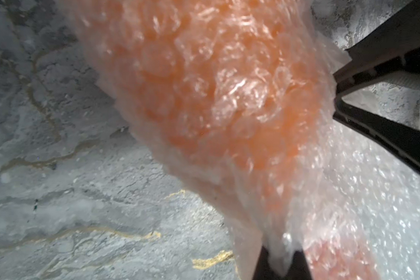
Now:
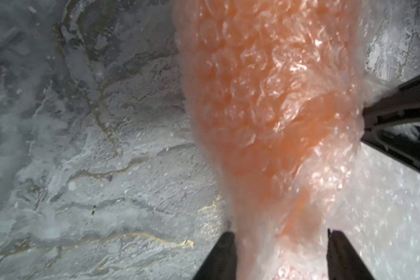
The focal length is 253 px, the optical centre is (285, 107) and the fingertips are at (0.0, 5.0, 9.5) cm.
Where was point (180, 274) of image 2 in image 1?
[148, 269]
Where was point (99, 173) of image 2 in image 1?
[39, 161]
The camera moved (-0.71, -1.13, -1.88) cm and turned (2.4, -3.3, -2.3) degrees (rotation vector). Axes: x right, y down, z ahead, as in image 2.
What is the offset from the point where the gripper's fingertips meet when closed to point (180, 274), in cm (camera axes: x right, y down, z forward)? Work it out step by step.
Match in image 1: (148, 269)
Lens distortion: small
Corrected for the turn = (148, 269) rotated by (-2.4, 3.3, 2.3) degrees = (156, 274)
Disparity in x = 156 - 180 = -24 px
Pixels from centre = 156 - 285 = -129 px
Depth = (focal length * move right - pixels from centre * move ahead) / disparity = (253 * (-0.71) - (-129) * (-1.88)) / (-24) = (-179.63 - 242.52) / (-24) = -422.15 / (-24) = 17.6 cm
Right of the camera: about -7.3 cm
Down from the camera: about 10.9 cm
From the fingertips = (right, down, depth) - fingertips = (-7.3, 10.9, 17.6) - (0.0, 5.0, 9.5) = (-7.3, 5.9, 8.1) cm
Between the fingers? no
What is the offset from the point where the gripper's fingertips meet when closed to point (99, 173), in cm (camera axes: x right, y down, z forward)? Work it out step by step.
Match in image 1: (39, 161)
Lens distortion: small
Corrected for the turn = (39, 161) rotated by (-2.4, 3.3, 2.3) degrees = (62, 160)
Disparity in x = 62 - 99 = -37 px
Pixels from centre = 62 - 285 = -223 px
Depth = (focal length * move right - pixels from centre * move ahead) / disparity = (253 * (-0.71) - (-223) * (-1.88)) / (-37) = (-179.63 - 419.24) / (-37) = -598.87 / (-37) = 16.2 cm
Right of the camera: about -12.0 cm
Down from the camera: about 4.0 cm
From the fingertips = (right, down, depth) - fingertips = (-12.0, 4.0, 16.2) - (0.0, 5.0, 9.5) = (-12.0, -1.0, 6.7) cm
Between the fingers? no
